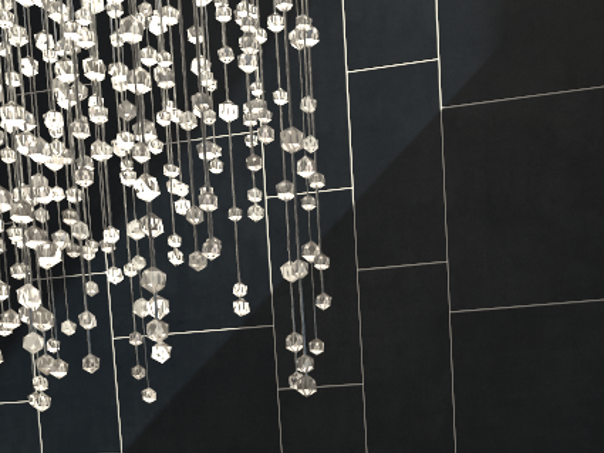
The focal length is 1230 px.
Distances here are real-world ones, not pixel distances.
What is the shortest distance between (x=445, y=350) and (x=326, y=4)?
1.03 meters

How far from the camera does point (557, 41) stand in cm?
360

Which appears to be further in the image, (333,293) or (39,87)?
(39,87)

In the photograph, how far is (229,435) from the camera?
3.83 meters

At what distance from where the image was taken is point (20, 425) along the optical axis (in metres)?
4.13

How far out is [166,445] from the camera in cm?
391

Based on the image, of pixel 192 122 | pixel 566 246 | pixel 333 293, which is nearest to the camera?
pixel 192 122

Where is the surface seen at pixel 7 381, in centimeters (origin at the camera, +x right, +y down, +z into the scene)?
(-96, 50, 417)

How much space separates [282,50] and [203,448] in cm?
118

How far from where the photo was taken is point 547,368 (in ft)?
11.4

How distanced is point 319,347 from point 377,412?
0.74 meters

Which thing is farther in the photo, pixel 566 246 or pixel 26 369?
pixel 26 369

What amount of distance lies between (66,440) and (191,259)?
1.76m

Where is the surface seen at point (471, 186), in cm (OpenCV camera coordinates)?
(47, -11, 364)

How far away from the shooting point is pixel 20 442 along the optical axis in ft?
13.5

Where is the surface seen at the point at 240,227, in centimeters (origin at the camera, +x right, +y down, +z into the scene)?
(-18, 1, 391)

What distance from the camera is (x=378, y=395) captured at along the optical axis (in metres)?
3.65

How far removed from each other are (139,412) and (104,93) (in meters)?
0.96

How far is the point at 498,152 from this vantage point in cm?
362

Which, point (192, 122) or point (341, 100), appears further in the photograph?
point (341, 100)

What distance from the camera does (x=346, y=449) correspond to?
12.0ft

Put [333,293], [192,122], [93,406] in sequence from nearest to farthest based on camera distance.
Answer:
[192,122] < [333,293] < [93,406]

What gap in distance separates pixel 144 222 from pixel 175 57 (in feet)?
4.58
